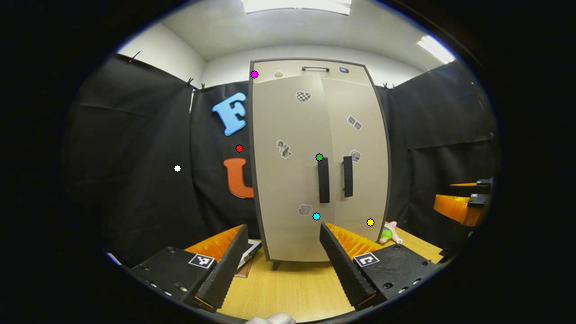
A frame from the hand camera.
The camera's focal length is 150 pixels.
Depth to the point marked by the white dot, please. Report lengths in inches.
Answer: 28.8
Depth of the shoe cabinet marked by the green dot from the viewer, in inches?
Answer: 15.6
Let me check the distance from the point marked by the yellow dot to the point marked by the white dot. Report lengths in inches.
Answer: 42.4
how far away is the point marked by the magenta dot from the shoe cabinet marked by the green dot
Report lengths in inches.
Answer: 17.2
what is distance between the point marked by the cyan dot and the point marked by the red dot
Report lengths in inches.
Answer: 29.0
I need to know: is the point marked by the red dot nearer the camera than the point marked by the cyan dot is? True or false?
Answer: false
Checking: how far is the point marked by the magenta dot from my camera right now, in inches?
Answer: 17.9
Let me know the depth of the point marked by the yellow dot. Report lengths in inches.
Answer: 17.3
